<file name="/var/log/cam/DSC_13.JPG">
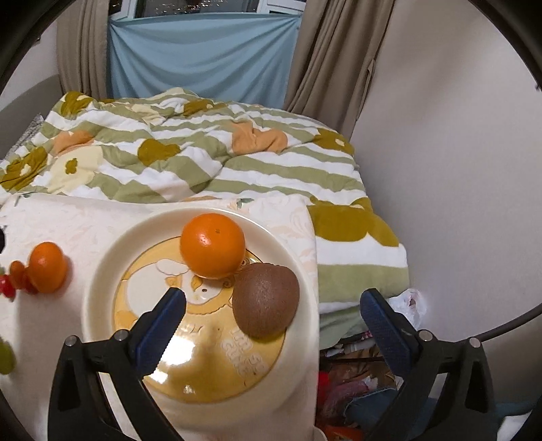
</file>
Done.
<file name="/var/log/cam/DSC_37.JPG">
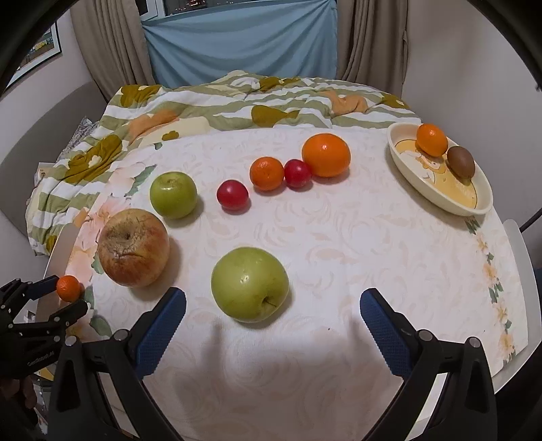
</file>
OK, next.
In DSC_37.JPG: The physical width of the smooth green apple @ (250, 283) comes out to 0.054 m.
